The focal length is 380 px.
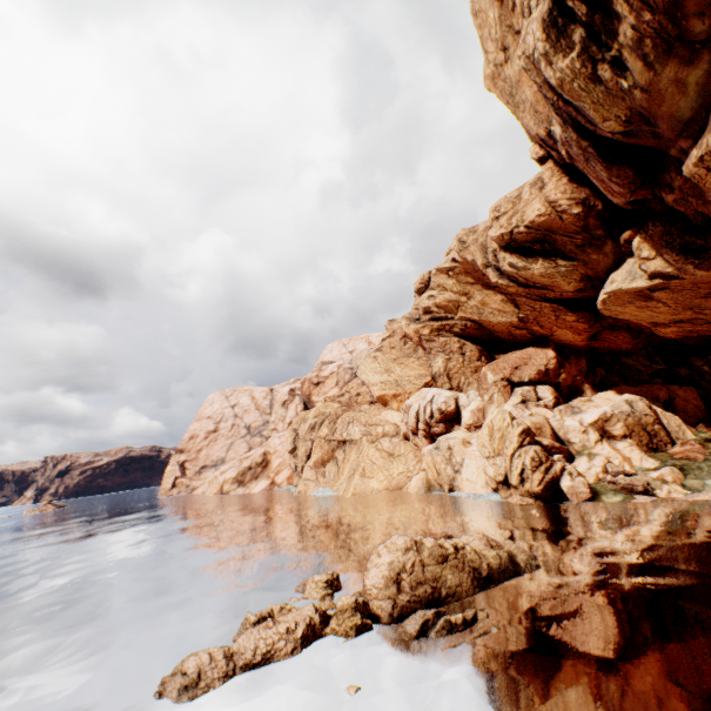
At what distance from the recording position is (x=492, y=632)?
13.2 metres

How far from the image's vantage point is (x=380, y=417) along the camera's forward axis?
6552cm

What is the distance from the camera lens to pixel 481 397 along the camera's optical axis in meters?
47.3

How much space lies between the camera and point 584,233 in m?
33.0

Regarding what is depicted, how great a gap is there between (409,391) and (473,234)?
26993 millimetres

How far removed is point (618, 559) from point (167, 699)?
1979cm

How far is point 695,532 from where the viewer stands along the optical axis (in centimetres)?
2045

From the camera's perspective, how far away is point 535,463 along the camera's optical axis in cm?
3211

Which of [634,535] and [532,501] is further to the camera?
[532,501]

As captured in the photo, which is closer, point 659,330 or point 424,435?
point 659,330

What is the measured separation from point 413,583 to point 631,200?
102ft

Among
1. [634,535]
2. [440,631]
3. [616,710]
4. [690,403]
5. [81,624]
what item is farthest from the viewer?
[690,403]

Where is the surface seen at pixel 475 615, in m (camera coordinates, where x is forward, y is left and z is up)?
(13.91, -4.48, -9.69)

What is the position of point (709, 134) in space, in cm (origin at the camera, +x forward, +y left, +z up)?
(1641, -1558, 971)

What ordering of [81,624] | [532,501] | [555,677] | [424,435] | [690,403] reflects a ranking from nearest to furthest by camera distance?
[555,677]
[81,624]
[532,501]
[690,403]
[424,435]

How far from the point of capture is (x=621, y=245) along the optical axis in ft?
105

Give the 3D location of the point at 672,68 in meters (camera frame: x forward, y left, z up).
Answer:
(15.98, -13.58, 12.25)

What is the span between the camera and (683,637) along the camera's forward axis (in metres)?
11.6

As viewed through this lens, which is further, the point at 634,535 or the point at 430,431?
the point at 430,431

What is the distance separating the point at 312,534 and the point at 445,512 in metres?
11.9

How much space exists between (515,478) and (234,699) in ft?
91.4

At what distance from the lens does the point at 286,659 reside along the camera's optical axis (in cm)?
1314

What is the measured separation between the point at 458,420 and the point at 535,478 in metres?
22.4
